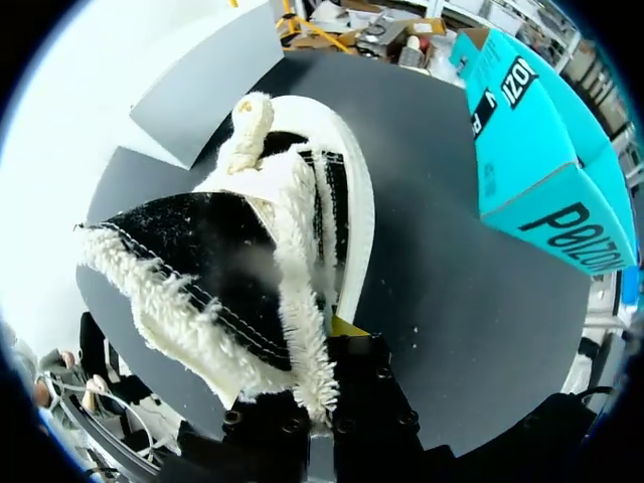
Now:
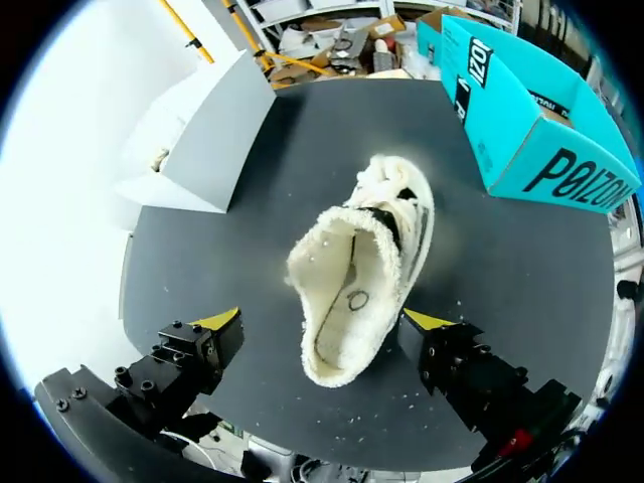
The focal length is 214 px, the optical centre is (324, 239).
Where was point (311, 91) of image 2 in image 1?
[322, 59]
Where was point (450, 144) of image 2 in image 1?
[453, 154]
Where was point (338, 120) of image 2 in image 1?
[338, 95]
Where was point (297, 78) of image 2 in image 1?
[317, 49]
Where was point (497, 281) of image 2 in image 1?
[462, 317]
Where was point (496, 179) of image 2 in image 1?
[495, 208]
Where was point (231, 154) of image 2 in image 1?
[215, 106]
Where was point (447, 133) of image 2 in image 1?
[453, 142]
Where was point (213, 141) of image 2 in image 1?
[198, 88]
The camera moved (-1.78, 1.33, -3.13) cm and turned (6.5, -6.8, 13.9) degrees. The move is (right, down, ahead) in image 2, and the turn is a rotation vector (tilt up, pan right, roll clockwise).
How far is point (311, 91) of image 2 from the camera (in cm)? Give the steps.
In image 1: (322, 59)
Lens distortion: too large to triangulate
Depth ≈ 36.2 cm
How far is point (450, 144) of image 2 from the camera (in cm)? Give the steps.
In image 1: (453, 154)
Lens distortion: too large to triangulate
Depth ≈ 25.4 cm
